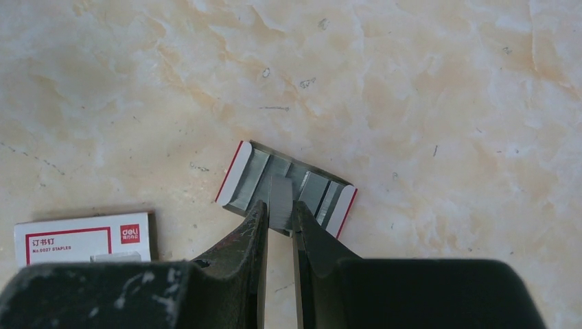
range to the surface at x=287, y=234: 0.172 meters
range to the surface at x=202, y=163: 0.174 meters
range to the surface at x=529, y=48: 0.194 meters
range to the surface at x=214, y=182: 0.174 meters
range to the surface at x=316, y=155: 0.180 meters
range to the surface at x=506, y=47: 0.192 meters
